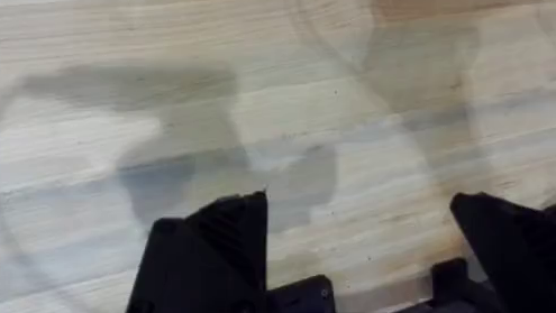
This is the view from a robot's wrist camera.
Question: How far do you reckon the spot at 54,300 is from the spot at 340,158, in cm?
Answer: Around 29.2 cm

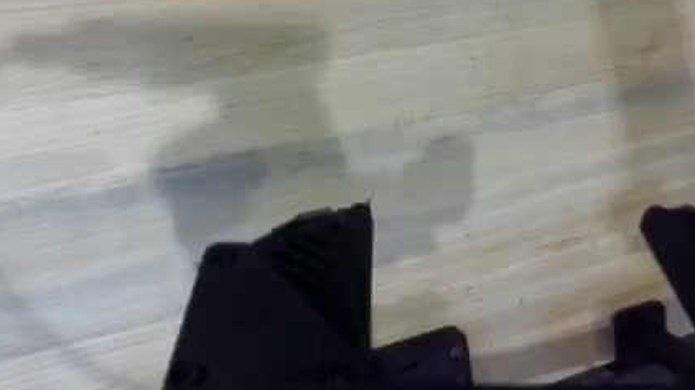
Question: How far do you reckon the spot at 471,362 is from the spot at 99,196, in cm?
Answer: Around 27.7 cm

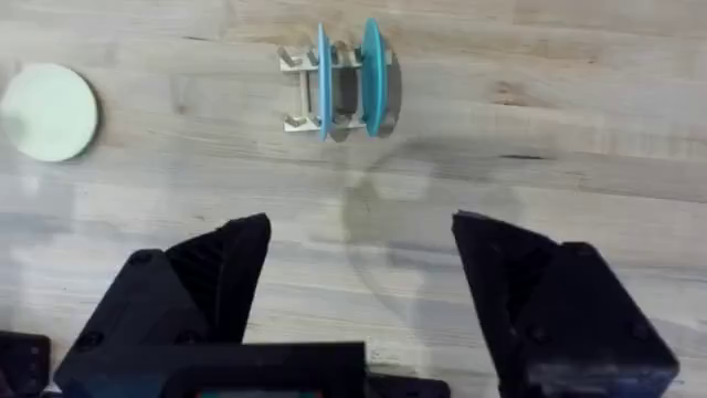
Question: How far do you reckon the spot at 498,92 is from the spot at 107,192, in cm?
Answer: Around 48.1 cm

